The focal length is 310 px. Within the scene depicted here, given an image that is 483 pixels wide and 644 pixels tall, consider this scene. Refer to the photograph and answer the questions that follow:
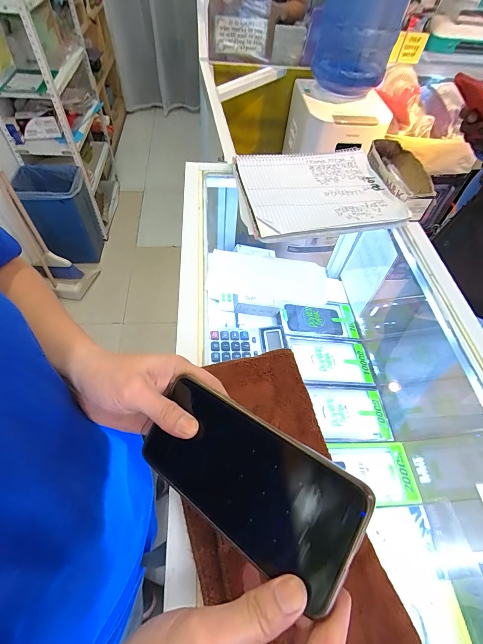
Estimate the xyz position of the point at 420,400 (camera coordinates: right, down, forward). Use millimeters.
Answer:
(377, 167, 658)

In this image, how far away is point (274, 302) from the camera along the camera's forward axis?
69.4 cm

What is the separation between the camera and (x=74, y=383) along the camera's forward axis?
0.27 m

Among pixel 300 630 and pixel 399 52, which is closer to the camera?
pixel 300 630

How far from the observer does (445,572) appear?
0.49 m

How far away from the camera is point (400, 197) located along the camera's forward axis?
0.53 meters

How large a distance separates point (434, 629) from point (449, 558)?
0.10 metres

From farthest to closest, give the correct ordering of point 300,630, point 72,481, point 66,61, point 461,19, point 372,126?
point 66,61 → point 461,19 → point 372,126 → point 72,481 → point 300,630

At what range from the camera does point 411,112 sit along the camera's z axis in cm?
128.1

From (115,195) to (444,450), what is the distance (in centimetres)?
241.6

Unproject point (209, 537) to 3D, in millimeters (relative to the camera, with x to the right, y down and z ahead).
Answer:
(-27, 183, 264)

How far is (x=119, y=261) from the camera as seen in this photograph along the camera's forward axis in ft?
6.38

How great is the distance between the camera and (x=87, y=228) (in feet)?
5.76

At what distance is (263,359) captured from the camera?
36.0 cm

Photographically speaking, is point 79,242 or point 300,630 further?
point 79,242

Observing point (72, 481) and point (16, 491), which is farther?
point (72, 481)

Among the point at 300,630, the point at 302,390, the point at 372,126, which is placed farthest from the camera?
the point at 372,126

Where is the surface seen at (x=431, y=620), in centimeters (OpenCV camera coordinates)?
(27.6, 43.4, 45.3)

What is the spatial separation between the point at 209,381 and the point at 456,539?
21.44 inches

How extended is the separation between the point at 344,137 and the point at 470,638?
1341 mm

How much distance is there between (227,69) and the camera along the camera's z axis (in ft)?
4.28

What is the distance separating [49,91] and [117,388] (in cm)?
175.2

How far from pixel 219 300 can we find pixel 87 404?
0.45m
